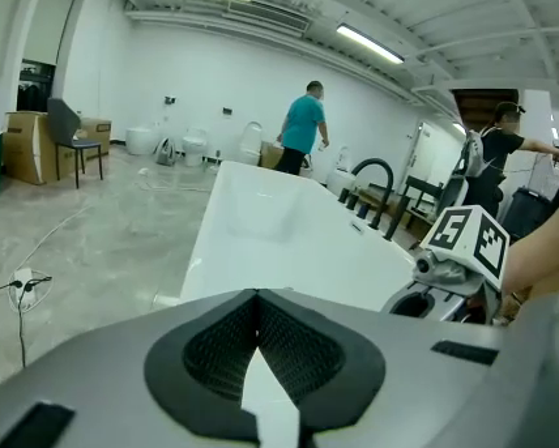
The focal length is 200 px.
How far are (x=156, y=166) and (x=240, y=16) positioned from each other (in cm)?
275.9

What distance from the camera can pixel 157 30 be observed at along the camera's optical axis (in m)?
2.147

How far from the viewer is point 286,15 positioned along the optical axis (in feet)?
6.491

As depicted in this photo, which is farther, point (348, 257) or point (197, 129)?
point (197, 129)

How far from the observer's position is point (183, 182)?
2248 millimetres

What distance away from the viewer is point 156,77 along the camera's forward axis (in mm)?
2596

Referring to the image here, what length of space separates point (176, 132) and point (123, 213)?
2650 millimetres

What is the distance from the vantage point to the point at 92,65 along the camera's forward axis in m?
1.544

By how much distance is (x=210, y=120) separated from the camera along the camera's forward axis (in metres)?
3.217

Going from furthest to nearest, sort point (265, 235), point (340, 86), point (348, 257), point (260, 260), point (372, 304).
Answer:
point (340, 86) → point (265, 235) → point (260, 260) → point (348, 257) → point (372, 304)

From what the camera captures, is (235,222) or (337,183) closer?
(235,222)

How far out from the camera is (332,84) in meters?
3.315

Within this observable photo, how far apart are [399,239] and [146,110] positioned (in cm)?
478.3

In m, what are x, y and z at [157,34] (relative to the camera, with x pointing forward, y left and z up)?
(2.188, 2.166, 3.425)

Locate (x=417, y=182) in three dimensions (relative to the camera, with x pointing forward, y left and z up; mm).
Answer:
(2657, -2072, 560)

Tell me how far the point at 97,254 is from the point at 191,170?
2186mm

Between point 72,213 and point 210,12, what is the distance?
3624 mm

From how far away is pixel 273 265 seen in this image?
117.4 cm

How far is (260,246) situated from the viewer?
1.321 metres

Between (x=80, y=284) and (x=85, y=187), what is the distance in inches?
50.68

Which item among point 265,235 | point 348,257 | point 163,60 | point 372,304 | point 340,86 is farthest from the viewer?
point 340,86

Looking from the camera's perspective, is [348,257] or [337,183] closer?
[348,257]

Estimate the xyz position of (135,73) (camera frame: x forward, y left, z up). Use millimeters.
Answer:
(2433, 2648, 2745)
